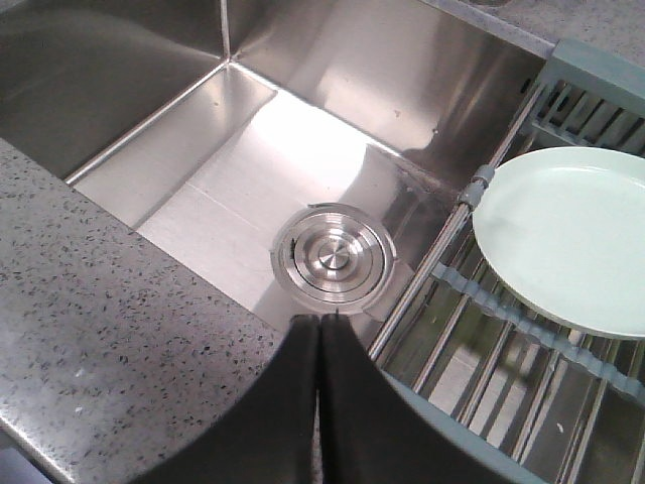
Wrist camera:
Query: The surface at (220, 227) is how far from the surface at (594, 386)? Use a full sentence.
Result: Between the surface at (594, 386) and the surface at (220, 227), the distance is 37.9 centimetres.
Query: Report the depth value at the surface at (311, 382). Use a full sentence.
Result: By my estimate, the surface at (311, 382) is 8.7 centimetres from the camera.
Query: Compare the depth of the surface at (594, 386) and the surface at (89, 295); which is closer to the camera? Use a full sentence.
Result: Looking at the surface at (594, 386) and the surface at (89, 295), the camera sits closer to the surface at (89, 295).
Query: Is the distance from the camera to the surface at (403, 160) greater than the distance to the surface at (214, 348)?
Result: yes
